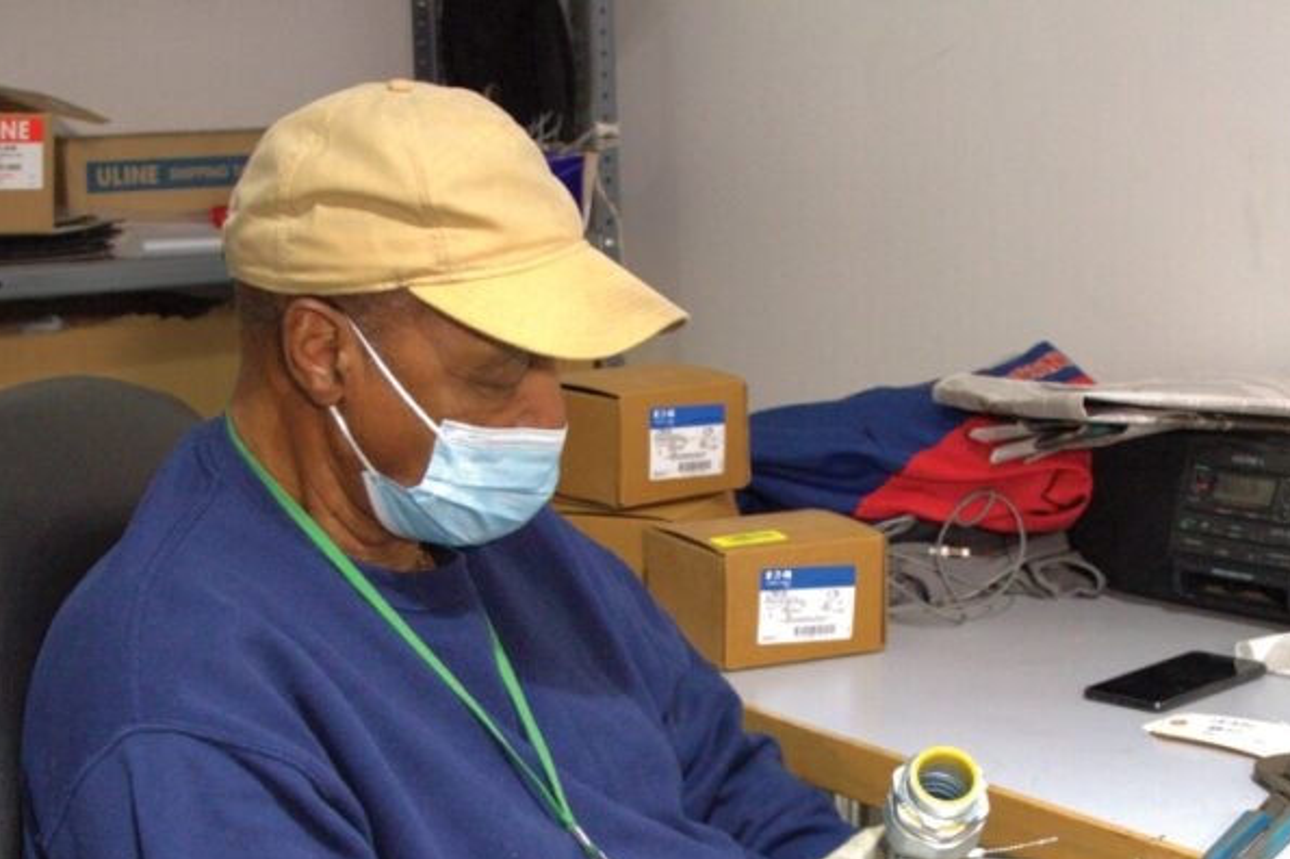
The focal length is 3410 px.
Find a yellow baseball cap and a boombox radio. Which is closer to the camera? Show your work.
Yellow baseball cap: at (434, 220), depth ≈ 210.9 cm
Boombox radio: at (1275, 521), depth ≈ 279.7 cm
Depths: 210.9 < 279.7
Closer: yellow baseball cap
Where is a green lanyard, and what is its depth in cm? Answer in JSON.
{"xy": [447, 677], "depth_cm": 216.9}
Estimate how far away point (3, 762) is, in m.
2.061
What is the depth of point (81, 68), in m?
3.516
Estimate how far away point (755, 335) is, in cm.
360.3
